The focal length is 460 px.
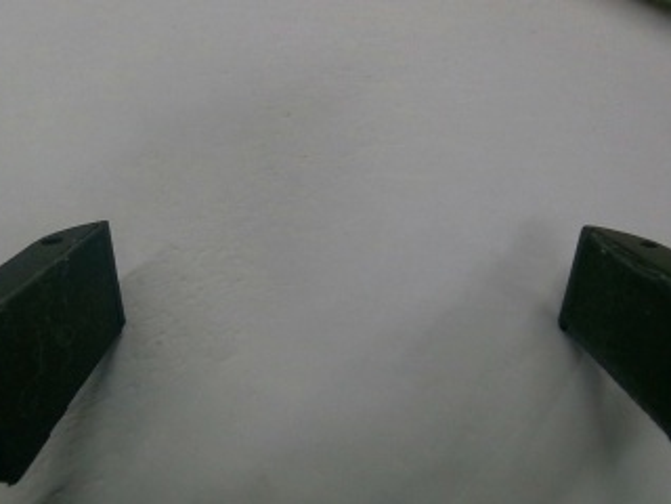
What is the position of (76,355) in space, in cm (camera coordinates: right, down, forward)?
(-4.1, 1.6, 7.0)

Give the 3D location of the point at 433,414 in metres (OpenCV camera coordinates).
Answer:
(0.019, 0.032, 0.091)

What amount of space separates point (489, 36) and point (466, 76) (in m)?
0.018

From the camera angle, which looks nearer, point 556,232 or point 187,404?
point 187,404

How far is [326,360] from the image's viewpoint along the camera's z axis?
0.094 metres

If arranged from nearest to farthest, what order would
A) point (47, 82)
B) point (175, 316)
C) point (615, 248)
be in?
point (615, 248) < point (175, 316) < point (47, 82)

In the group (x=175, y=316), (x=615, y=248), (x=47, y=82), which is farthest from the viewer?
(x=47, y=82)

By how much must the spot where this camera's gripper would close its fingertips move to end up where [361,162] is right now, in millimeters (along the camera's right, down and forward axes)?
(2, -24, 3)

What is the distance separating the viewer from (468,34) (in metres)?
0.136

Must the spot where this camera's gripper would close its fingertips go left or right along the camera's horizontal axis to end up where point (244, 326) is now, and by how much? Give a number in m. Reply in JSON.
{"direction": "left", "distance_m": 0.024}

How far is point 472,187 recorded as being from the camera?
114mm

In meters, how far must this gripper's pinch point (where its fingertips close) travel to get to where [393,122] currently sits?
0.038

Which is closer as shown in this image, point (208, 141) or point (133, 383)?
point (133, 383)

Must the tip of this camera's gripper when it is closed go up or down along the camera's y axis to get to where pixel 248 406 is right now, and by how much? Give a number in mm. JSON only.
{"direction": "down", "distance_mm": 28}

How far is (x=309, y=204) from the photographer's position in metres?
0.109

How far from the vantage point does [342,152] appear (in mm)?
115

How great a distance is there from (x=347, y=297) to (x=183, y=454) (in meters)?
0.045

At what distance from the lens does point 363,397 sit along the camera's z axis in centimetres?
9.1

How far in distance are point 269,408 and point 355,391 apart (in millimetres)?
17

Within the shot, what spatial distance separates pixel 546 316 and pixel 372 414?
4.4 centimetres

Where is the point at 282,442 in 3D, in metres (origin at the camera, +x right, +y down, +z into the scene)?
(-0.010, 0.037, 0.087)

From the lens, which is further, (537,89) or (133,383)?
(537,89)

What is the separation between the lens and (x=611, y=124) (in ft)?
0.412

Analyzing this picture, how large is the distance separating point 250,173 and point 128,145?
0.032 meters

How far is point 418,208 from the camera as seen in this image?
0.362 ft

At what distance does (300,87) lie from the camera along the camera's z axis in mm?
123

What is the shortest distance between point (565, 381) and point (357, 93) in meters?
0.085
